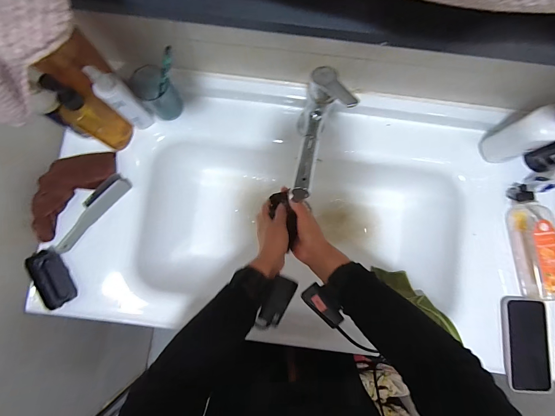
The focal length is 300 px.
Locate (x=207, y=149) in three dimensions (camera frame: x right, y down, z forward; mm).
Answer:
(-158, -133, 674)

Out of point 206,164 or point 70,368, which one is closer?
point 206,164

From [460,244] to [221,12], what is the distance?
0.592 metres

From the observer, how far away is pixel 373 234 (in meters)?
0.727

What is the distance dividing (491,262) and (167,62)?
701mm

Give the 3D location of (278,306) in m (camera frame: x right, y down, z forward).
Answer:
(0.001, 0.142, 0.428)

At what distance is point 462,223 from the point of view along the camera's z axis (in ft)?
1.982

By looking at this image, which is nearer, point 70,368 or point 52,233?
point 52,233

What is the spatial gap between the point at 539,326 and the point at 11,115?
908mm

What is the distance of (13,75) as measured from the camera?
349mm

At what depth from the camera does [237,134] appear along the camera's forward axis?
2.196 ft

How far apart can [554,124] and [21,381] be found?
3.705 feet

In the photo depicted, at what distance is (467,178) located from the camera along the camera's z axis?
0.600 metres

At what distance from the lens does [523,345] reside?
54.4cm

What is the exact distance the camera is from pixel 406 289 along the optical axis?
2.155 feet

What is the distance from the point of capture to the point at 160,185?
63.9 cm

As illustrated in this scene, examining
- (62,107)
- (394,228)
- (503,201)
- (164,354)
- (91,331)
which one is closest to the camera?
(164,354)

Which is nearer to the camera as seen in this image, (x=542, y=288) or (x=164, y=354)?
(x=164, y=354)

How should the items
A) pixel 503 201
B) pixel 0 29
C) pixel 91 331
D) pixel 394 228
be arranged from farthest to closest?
pixel 91 331 > pixel 394 228 > pixel 503 201 > pixel 0 29

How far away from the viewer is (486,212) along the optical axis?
59.7cm

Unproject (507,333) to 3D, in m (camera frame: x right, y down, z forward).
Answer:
(0.428, 0.234, 0.553)

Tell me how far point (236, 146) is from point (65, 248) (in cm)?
39.6

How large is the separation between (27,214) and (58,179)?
8.3 cm
